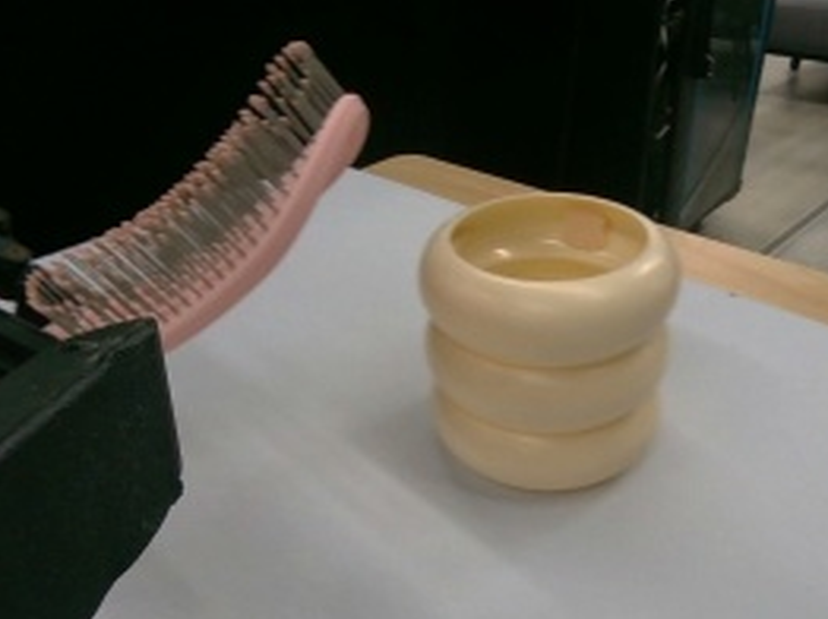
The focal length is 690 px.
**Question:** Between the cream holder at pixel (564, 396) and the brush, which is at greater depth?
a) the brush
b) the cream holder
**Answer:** b

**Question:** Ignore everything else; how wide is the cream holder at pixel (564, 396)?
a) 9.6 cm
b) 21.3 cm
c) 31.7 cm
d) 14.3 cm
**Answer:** a

